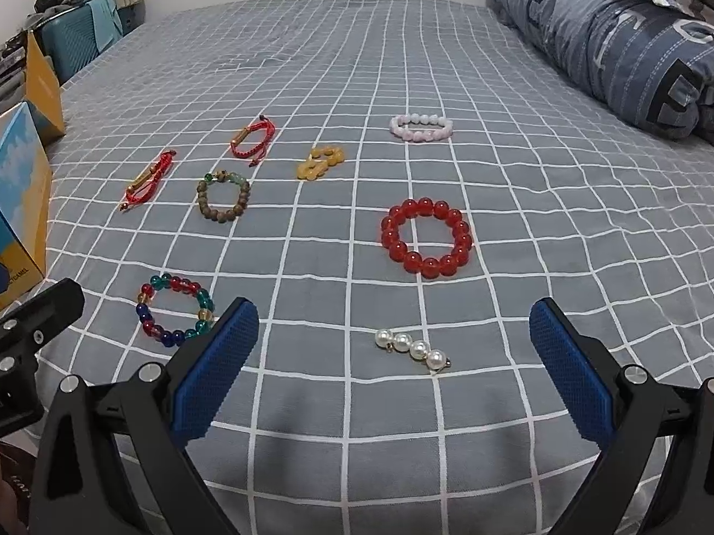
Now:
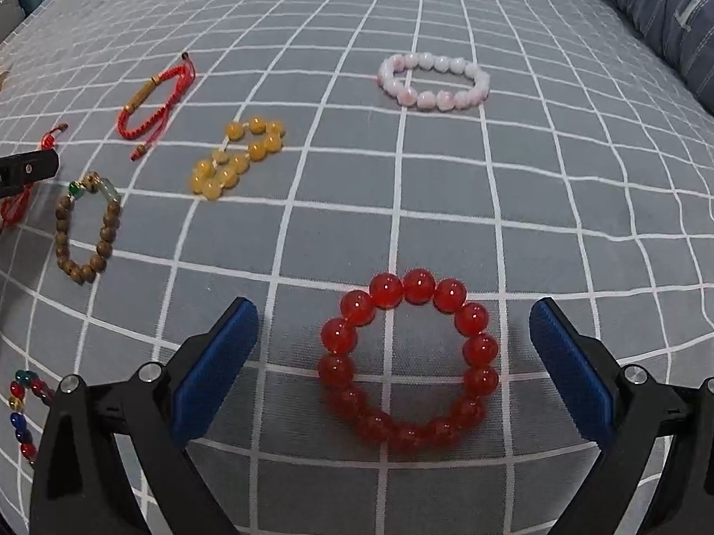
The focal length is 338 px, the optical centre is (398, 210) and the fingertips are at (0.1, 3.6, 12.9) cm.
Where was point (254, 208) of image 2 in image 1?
[338, 182]
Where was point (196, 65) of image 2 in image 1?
[273, 123]
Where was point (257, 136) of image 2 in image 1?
[328, 155]
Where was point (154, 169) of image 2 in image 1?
[267, 170]
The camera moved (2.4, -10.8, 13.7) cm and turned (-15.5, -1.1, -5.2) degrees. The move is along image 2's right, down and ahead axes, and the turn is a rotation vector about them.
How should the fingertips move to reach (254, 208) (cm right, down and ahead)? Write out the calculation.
Match in image 1: (338, 182)
Lens distortion: small
With the camera's turn undone = (338, 182) rotated by (15.5, 1.1, 5.2) degrees = (348, 80)
Disparity in y = 80 - 208 = -128 px
Pixels from centre = 80 - 210 = -130 px
Depth = (focal length × move down - pixels from centre × move ahead) / disparity = (338 × (-10.8) - (-130) × 13.7) / (-128) = (-3650.4 - (-1781)) / (-128) = -1869.4 / (-128) = 14.6 cm
Right of the camera ≈ -6.6 cm
Down from the camera ≈ -0.1 cm
From the fingertips = (right, down, depth) - fingertips = (-6.6, -0.1, 14.6) - (0.1, 3.6, 12.9) = (-6.7, -3.7, 1.7) cm
Between the fingers? no
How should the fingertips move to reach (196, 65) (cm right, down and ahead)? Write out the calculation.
Match in image 1: (273, 123)
Lens distortion: too large to triangulate
Estimated depth ≈ 21.3 cm
Right of the camera ≈ -15.9 cm
Down from the camera ≈ -11.3 cm
From the fingertips = (right, down, depth) - fingertips = (-15.9, -11.3, 21.3) - (0.1, 3.6, 12.9) = (-16.0, -14.9, 8.4) cm
Between the fingers? no
